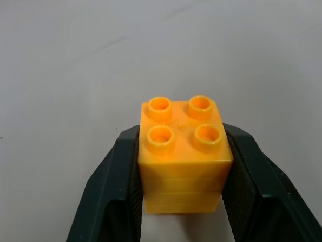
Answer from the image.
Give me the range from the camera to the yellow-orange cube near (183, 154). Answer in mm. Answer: 71
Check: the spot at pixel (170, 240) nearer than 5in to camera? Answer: Yep
